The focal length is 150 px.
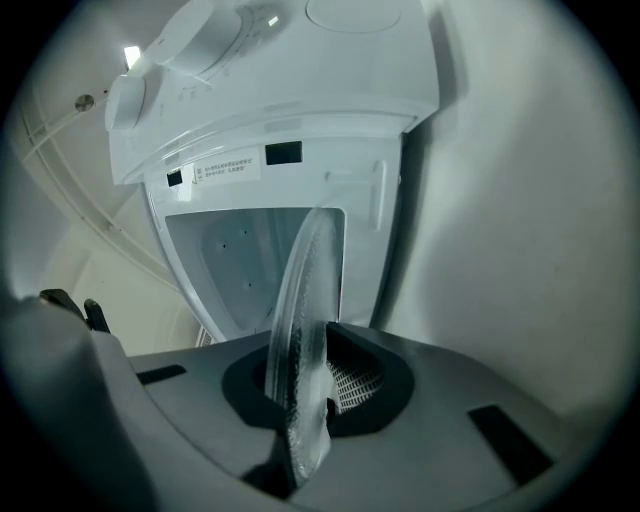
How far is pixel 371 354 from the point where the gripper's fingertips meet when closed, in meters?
0.052

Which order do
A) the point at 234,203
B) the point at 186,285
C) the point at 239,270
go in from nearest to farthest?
the point at 234,203, the point at 186,285, the point at 239,270

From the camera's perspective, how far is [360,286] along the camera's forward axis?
4.21 inches

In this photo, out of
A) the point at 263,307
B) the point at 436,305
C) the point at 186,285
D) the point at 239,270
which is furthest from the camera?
the point at 263,307

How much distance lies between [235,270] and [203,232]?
0.369 ft

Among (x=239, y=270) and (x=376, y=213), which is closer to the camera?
(x=376, y=213)

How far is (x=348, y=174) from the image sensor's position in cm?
7.4

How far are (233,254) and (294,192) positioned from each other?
0.227 metres

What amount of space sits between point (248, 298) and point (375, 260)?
291mm

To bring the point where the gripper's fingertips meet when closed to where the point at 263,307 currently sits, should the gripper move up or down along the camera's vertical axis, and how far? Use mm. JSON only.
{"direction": "down", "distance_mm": 77}

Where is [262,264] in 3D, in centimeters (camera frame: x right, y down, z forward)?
(-14.8, 2.8, 36.0)

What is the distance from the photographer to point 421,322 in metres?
0.079

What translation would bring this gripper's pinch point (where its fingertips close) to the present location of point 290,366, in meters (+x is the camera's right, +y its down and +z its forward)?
(-0.010, 0.008, -0.037)

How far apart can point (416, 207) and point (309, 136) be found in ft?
0.257

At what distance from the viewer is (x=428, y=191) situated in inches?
2.92

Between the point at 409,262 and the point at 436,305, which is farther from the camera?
the point at 409,262

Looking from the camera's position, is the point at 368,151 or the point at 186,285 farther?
the point at 186,285

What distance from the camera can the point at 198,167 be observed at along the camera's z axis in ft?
0.262

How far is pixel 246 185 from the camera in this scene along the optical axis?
0.274 feet

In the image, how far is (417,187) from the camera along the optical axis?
3.32 inches

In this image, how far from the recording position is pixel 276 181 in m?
0.080

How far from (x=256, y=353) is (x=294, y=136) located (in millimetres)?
112

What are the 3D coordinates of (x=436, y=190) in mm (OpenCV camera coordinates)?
(62, -34, 67)

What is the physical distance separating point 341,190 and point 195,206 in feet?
0.362

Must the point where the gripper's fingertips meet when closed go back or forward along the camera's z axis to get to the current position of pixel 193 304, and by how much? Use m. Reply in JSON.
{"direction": "forward", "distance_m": 0.058}

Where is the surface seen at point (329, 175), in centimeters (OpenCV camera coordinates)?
(0.4, -4.2, 7.6)

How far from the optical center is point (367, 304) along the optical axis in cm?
11.4
